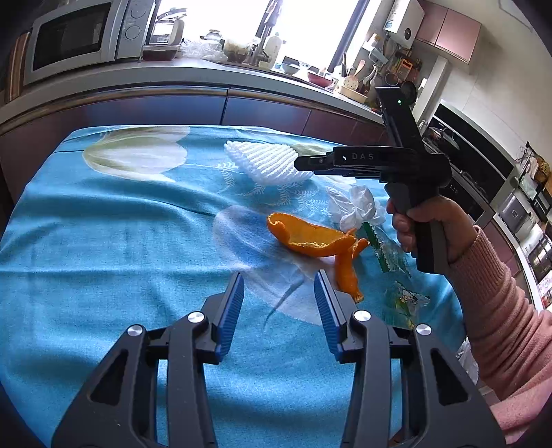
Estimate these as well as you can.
which is nearer, the orange peel at (x=307, y=238) or the tissue at (x=349, y=213)
orange peel
Measure longest side of the orange peel at (x=307, y=238). Answer in inches. A rough figure will do. Just the number.
3
Please tell me the depth of the blue flowered cloth as seen from the camera. Answer in inches. A rough figure will do. Just the number.
6
Tell me the width of the orange peel at (x=307, y=238) in the real world. Answer in inches. A rough figure will do. Just the number.
1
Taking depth into account, what's the distance between the blue flowered cloth at (x=135, y=223) and the orange peel at (x=307, y=238)? Answer in inches. A rough figure will do. Just the number.
6
